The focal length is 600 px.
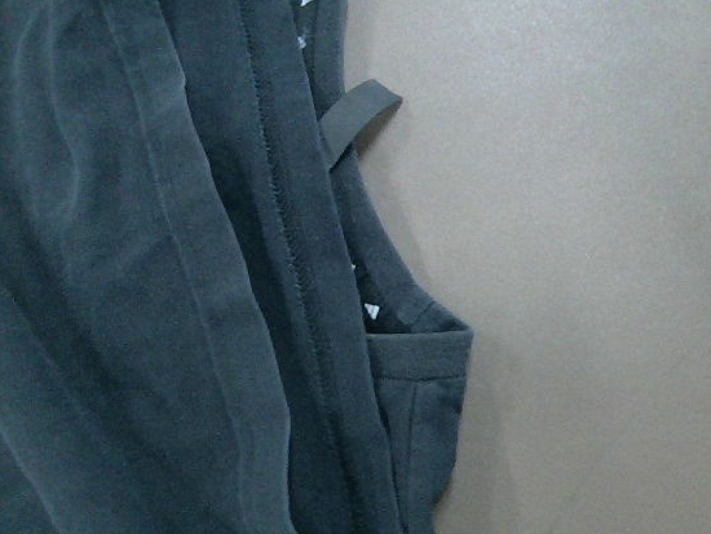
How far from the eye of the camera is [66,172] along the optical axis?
24.0 centimetres

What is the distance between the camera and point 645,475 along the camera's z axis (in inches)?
7.44

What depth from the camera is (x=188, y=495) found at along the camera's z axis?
0.666ft

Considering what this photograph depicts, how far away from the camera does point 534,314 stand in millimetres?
206

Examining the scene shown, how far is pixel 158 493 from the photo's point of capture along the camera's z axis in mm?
204

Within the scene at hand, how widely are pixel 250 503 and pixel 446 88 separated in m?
0.164

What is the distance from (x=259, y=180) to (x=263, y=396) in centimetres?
8.0

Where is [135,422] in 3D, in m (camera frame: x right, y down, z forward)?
(-0.078, 0.055, 0.213)

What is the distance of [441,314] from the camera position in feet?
0.683

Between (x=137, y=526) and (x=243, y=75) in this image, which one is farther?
(x=243, y=75)

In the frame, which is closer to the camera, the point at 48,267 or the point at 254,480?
the point at 254,480

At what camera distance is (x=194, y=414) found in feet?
0.684

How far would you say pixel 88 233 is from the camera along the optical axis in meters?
0.229

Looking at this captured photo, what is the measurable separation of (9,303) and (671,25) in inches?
10.51

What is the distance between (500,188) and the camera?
21.8 cm

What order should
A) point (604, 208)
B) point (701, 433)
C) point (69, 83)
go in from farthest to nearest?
point (69, 83), point (604, 208), point (701, 433)

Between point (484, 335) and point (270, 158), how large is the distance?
4.03 inches

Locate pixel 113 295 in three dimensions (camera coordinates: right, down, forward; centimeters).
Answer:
(-9.0, 1.1, 22.3)

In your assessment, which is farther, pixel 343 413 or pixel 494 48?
pixel 494 48

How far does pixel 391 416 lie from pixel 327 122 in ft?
0.366

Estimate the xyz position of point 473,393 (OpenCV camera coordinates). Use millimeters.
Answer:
(41, 44, 205)

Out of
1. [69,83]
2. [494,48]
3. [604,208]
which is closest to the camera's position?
[604,208]

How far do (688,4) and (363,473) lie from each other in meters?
0.205
